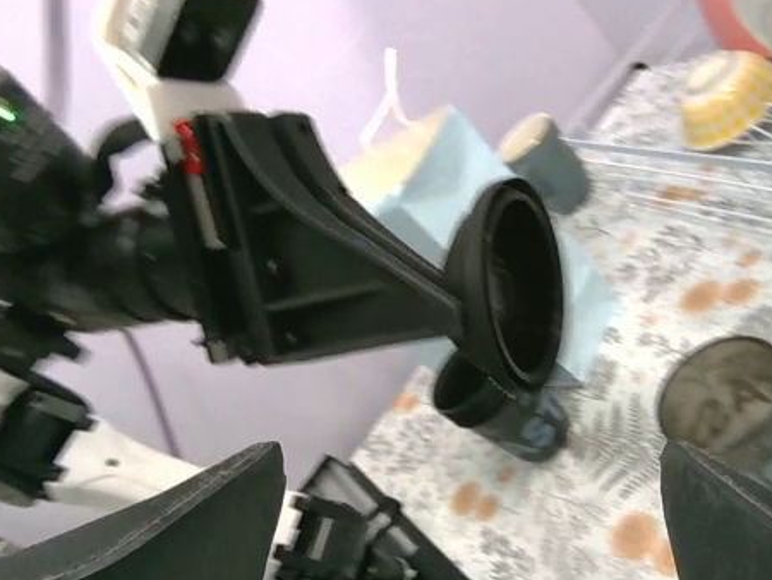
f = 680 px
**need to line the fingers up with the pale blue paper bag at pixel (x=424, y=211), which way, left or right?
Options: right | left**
left

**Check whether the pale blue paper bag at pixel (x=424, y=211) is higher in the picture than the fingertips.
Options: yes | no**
yes

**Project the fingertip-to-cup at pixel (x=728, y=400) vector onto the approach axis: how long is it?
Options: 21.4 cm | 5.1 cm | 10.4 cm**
21.4 cm

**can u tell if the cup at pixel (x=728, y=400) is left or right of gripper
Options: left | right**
right

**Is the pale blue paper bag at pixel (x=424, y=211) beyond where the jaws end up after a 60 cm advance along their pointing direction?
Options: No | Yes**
No

